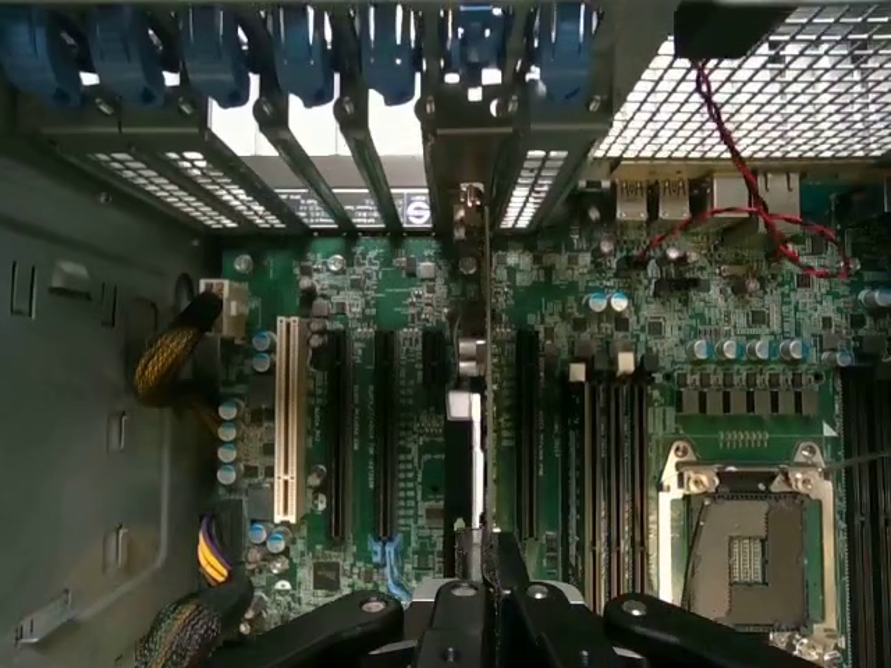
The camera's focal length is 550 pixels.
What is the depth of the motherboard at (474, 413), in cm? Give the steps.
Real size ≈ 27.2 cm
Opposite edges: (220, 407), (843, 422)
Size in pixels = √((843 - 220)² + (422 - 407)²) = 623 px
Depth = focal length · real size / size in pixels = 550 · 27.2 / 623 = 24.0 cm
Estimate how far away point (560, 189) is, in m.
0.184
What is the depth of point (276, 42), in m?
0.123
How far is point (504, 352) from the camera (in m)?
0.242
